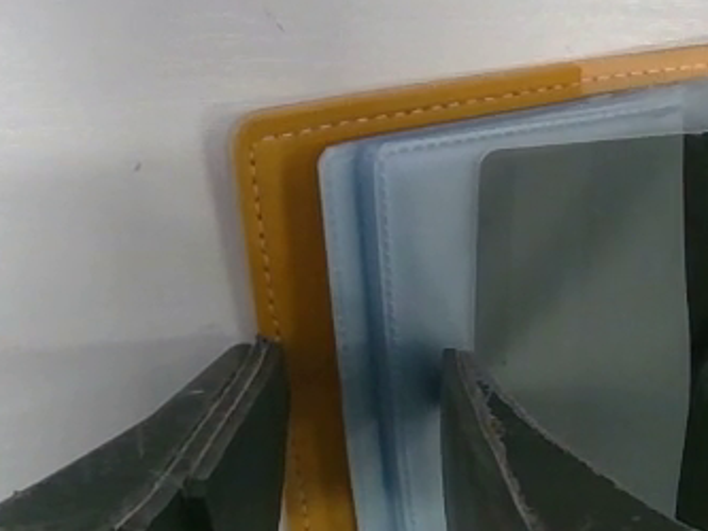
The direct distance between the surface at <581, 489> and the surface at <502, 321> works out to 6.7 cm.
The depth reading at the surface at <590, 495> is 8.4 cm.
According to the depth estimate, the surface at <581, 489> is 8.5 cm from the camera.
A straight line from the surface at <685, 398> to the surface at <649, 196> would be 3.8 cm long.
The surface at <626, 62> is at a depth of 15.2 cm.
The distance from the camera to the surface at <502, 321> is 15.1 cm.
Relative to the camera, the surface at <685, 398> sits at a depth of 16.1 cm.
